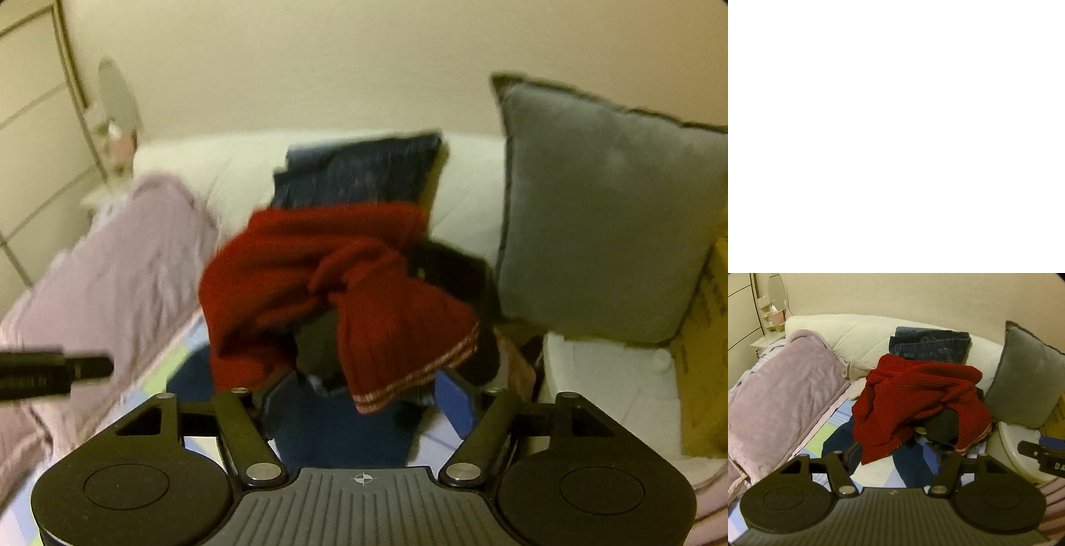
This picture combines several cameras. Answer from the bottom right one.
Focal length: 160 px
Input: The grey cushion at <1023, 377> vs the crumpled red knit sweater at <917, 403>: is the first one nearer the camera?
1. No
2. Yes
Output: 1
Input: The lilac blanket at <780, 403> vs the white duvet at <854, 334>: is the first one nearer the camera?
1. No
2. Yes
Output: 2
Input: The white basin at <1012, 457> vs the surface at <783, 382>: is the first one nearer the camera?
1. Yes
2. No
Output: 1
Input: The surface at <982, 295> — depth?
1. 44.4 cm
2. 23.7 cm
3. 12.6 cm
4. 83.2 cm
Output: 1
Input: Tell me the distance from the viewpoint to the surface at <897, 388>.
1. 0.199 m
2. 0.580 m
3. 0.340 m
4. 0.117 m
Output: 3
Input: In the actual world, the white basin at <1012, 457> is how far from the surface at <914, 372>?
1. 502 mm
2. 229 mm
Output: 1
